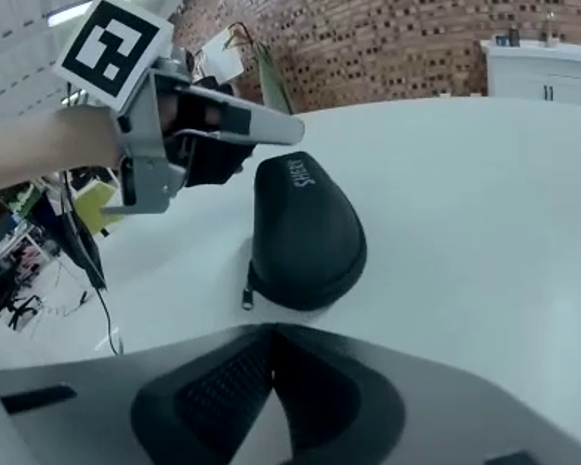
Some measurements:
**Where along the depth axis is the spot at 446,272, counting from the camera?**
0.14 metres

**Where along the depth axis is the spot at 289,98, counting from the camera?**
2.01 metres

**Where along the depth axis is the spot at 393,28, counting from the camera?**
1.30 metres

